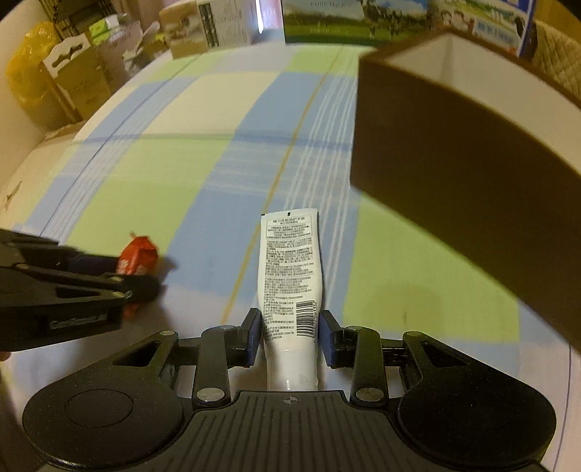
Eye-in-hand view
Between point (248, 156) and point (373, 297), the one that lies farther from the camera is point (248, 156).
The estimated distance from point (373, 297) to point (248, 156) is 17.8 centimetres.
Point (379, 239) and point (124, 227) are 22.9 centimetres apart.
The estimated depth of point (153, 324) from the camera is 17.8 centimetres.
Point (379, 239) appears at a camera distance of 19.9 centimetres.
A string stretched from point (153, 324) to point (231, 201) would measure 12.0 centimetres.
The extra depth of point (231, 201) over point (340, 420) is 18.0 centimetres.
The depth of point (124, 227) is 22.7 centimetres.
